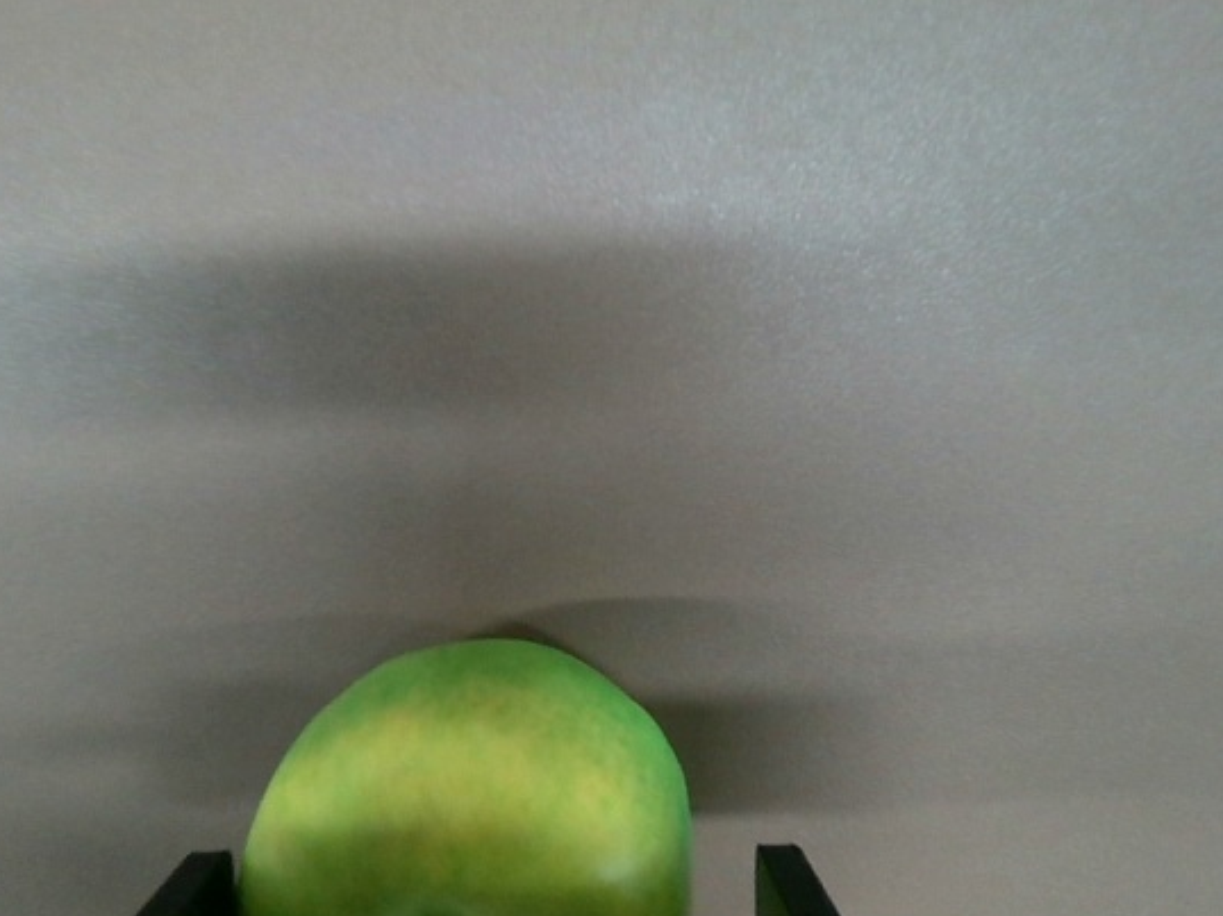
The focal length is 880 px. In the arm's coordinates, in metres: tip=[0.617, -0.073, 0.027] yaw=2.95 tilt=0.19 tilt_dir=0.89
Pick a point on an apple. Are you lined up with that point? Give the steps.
Apple: at (467, 887)
Where the gripper would land: (497, 864)
Error right in the picture: about 0.001 m
Error up in the picture: about 0.020 m, after correcting for the viewing angle (in raw pixels, the point is below the landing spot)
Picture right, in the arm's axes = (cos(yaw), sin(yaw)) = (cos(2.95), sin(2.95)) = (-0.982, 0.190)
Picture up, in the arm's axes = (-sin(yaw), cos(yaw)) = (-0.190, -0.982)
Move = error right * picture right + error up * picture up = 0.001 * (-0.982, 0.190) + 0.020 * (-0.190, -0.982) = (-0.005, -0.019) m
Goal = tip + move = (0.617, -0.073) + (-0.005, -0.019) = (0.612, -0.092) m
Length of the move = sqrt((-0.005)^2 + (-0.019)^2) = 0.01965 m
Lined up (within 0.02 m)? 0.01965 < 0.02, so yes
